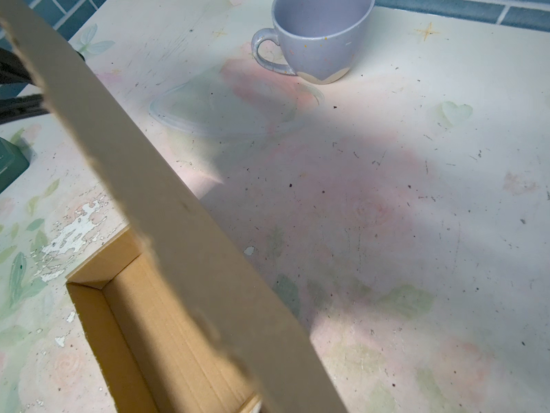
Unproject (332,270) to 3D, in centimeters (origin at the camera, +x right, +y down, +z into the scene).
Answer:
(6.1, 6.3, 23.9)

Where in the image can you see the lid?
[177, 233]

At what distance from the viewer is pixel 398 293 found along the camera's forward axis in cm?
21.7

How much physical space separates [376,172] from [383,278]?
0.373 ft

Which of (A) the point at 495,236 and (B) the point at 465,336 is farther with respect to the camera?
(A) the point at 495,236

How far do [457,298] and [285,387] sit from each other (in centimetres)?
21.7

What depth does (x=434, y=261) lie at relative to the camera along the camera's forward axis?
21.9cm

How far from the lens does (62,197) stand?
1.204 feet

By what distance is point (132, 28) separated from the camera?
1.622 feet

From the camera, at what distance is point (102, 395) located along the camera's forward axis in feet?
0.815

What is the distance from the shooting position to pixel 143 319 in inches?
10.24

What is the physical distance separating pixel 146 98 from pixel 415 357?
19.39 inches

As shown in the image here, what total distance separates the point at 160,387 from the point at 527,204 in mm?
405

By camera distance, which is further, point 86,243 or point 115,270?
point 86,243

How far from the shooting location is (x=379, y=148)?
0.910 feet

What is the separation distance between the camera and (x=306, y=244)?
0.255 meters

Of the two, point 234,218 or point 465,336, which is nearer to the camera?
point 465,336

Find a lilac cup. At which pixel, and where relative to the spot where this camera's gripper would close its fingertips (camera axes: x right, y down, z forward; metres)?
[316,38], offset (0.040, -0.222, 0.162)

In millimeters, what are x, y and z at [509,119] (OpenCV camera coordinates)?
(274, -96, 254)
